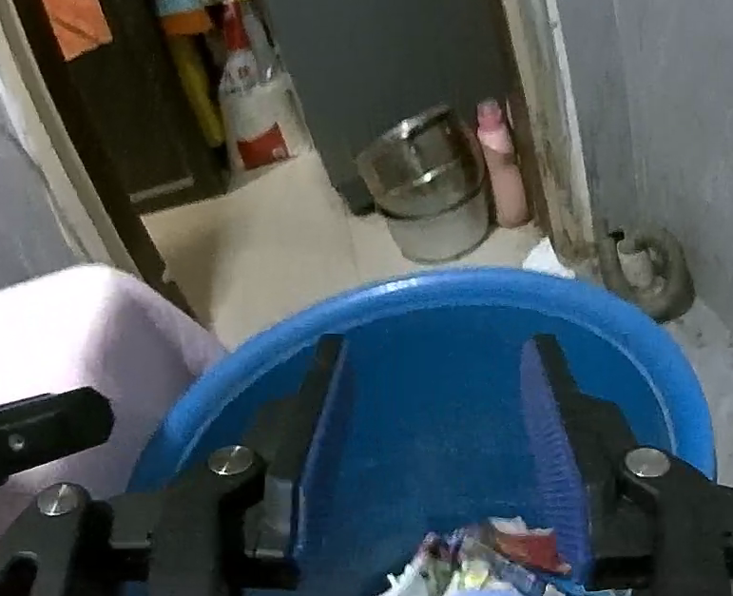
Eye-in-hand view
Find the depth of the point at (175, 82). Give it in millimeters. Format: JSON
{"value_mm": 1472}
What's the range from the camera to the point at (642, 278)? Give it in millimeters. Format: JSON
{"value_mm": 814}
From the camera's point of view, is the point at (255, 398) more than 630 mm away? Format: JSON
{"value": false}
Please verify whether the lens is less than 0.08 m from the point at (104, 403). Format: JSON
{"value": false}
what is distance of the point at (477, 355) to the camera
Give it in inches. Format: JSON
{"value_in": 13.7}
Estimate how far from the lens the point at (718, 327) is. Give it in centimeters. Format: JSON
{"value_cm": 72.9}
